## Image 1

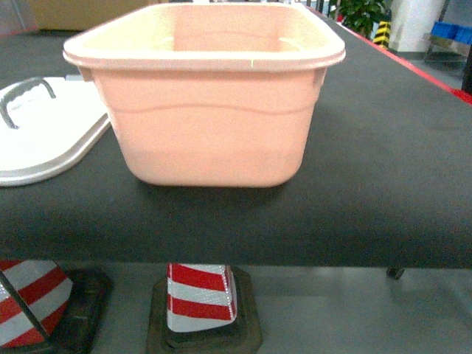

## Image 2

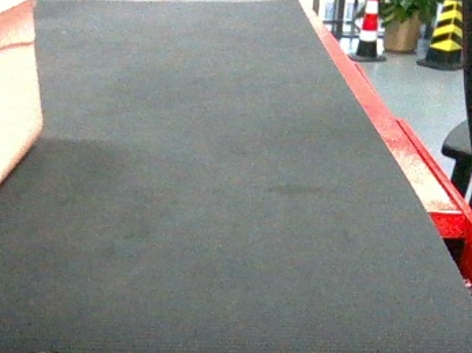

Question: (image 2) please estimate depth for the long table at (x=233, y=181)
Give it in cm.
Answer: The long table at (x=233, y=181) is at a depth of 46.4 centimeters.

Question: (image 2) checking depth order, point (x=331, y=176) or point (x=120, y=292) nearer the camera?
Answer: Between point (x=331, y=176) and point (x=120, y=292), the one that comes first in depth is point (x=120, y=292).

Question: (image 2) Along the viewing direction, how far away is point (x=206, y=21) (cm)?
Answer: The estimated depth of point (x=206, y=21) from the camera is 122.1 centimeters.

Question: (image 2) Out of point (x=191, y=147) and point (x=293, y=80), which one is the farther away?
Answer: Of point (x=191, y=147) and point (x=293, y=80), the camera is farther from point (x=293, y=80).

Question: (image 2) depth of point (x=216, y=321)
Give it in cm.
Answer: Judging by eye, point (x=216, y=321) is 30.3 centimeters from the camera.

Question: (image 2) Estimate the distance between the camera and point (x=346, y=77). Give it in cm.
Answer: The distance between the lens and point (x=346, y=77) is 80.6 centimeters.

